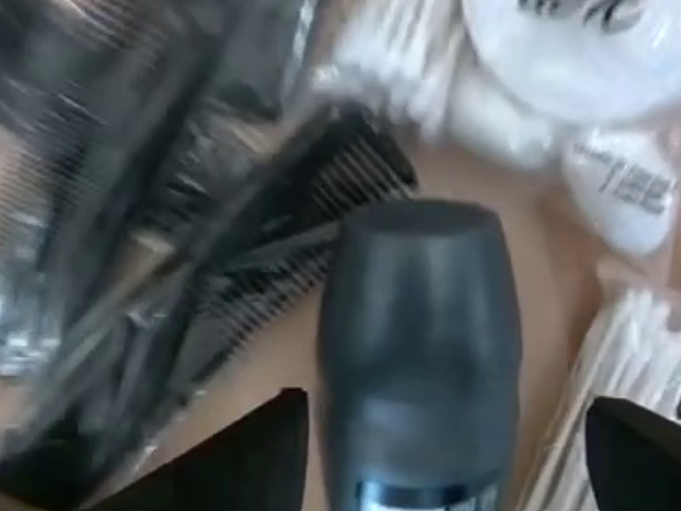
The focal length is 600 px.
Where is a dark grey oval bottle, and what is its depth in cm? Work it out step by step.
Pixel: (415, 393)
Edges: (321, 420), (517, 420)
Size in pixels = 517 - 321 = 196 px
True size ≈ 4.0 cm
Distance from the camera = focal length · true size / size in pixels = 600 · 4.0 / 196 = 12.2 cm
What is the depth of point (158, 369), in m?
0.15
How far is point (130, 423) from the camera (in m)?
0.15
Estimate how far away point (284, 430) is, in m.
0.09
